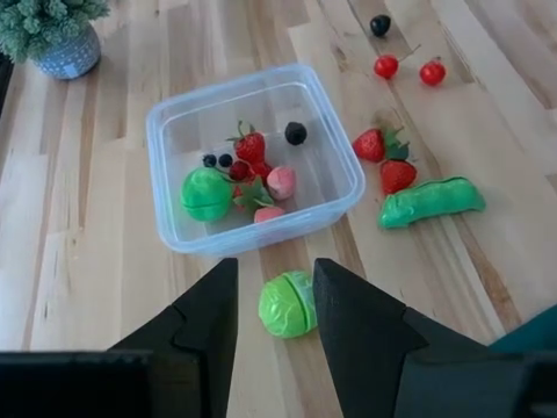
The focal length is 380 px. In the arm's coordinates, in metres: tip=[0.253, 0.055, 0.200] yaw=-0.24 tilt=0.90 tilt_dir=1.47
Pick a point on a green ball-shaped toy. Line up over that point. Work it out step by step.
Green ball-shaped toy: pixel (286, 300)
Going straight down, the gripper lands at: (314, 380)
Error right in the picture ~ -0.016 m
Error up in the picture ~ 0.053 m
Picture right, in the arm's axes = (cos(yaw), sin(yaw)) = (cos(-0.24), sin(-0.24)) = (0.971, -0.238)
Picture up, in the arm's axes = (-sin(yaw), cos(yaw)) = (0.238, 0.971)
Move = error right * picture right + error up * picture up = -0.016 * (0.971, -0.238) + 0.053 * (0.238, 0.971) = (-0.003, 0.055) m
Goal = tip + move = (0.253, 0.055) + (-0.003, 0.055) = (0.250, 0.110) m
Length of the move = sqrt((-0.003)**2 + 0.055**2) = 0.055 m
Lined up to begin with (within 0.02 m)? 0.055 >= 0.02, so no
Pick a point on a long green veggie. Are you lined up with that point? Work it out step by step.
Long green veggie: pixel (448, 196)
Going straight down, the gripper lands at: (314, 380)
Error right in the picture ~ 0.129 m
Error up in the picture ~ 0.139 m
Picture right, in the arm's axes = (cos(yaw), sin(yaw)) = (cos(-0.24), sin(-0.24)) = (0.971, -0.238)
Picture up, in the arm's axes = (-sin(yaw), cos(yaw)) = (0.238, 0.971)
Move = error right * picture right + error up * picture up = 0.129 * (0.971, -0.238) + 0.139 * (0.238, 0.971) = (0.158, 0.104) m
Goal = tip + move = (0.253, 0.055) + (0.158, 0.104) = (0.411, 0.159) m
Length of the move = sqrt(0.158**2 + 0.104**2) = 0.189 m
Lined up (within 0.02 m)? 0.189 >= 0.02, so no
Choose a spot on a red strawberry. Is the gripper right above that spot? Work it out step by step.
Red strawberry: pixel (397, 170)
Going straight down, the gripper lands at: (314, 380)
Error right in the picture ~ 0.091 m
Error up in the picture ~ 0.170 m
Picture right, in the arm's axes = (cos(yaw), sin(yaw)) = (cos(-0.24), sin(-0.24)) = (0.971, -0.238)
Picture up, in the arm's axes = (-sin(yaw), cos(yaw)) = (0.238, 0.971)
Move = error right * picture right + error up * picture up = 0.091 * (0.971, -0.238) + 0.170 * (0.238, 0.971) = (0.129, 0.143) m
Goal = tip + move = (0.253, 0.055) + (0.129, 0.143) = (0.382, 0.198) m
Length of the move = sqrt(0.129**2 + 0.143**2) = 0.193 m
Lined up (within 0.02 m)? 0.193 >= 0.02, so no
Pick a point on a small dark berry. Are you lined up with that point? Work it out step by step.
Small dark berry: pixel (296, 134)
Going straight down, the gripper lands at: (314, 380)
Error right in the picture ~ 0.003 m
Error up in the picture ~ 0.231 m
Picture right, in the arm's axes = (cos(yaw), sin(yaw)) = (cos(-0.24), sin(-0.24)) = (0.971, -0.238)
Picture up, in the arm's axes = (-sin(yaw), cos(yaw)) = (0.238, 0.971)
Move = error right * picture right + error up * picture up = 0.003 * (0.971, -0.238) + 0.231 * (0.238, 0.971) = (0.058, 0.224) m
Goal = tip + move = (0.253, 0.055) + (0.058, 0.224) = (0.311, 0.279) m
Length of the move = sqrt(0.058**2 + 0.224**2) = 0.231 m
Lined up (within 0.02 m)? 0.231 >= 0.02, so no
